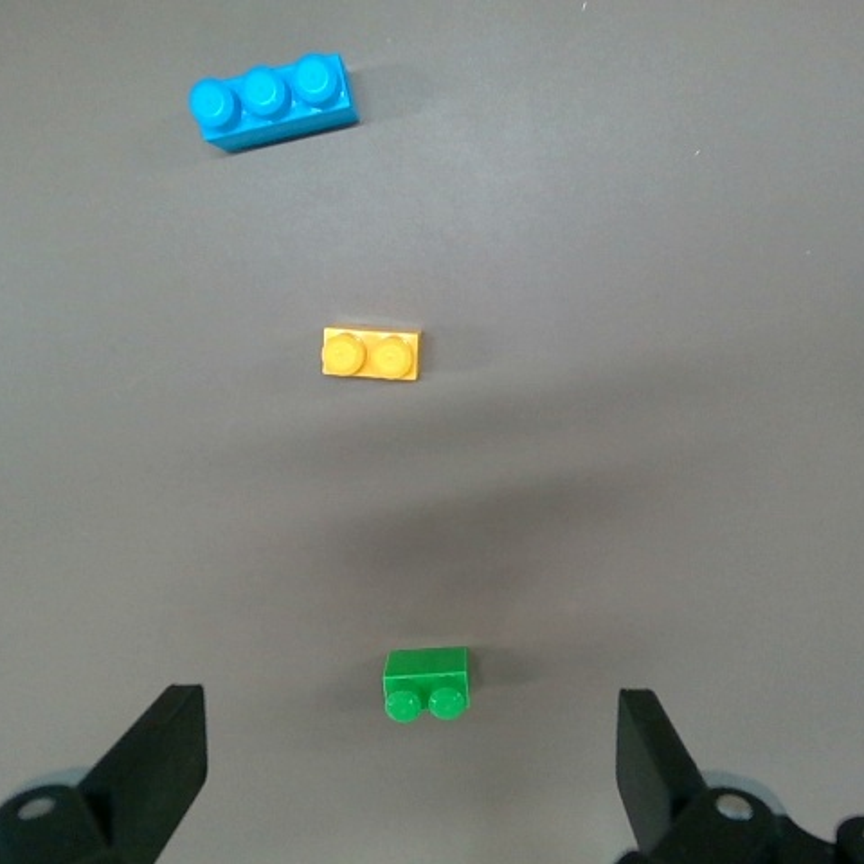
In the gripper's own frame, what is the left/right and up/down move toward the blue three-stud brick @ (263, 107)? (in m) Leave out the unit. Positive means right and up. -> (-0.106, 0.237)
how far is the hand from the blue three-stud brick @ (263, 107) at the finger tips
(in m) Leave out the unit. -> 0.374
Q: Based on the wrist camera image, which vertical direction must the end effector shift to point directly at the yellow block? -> up
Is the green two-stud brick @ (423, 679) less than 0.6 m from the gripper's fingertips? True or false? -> true
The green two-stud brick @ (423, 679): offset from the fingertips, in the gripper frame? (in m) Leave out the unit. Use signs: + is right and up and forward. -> (-0.016, -0.146, 0.340)
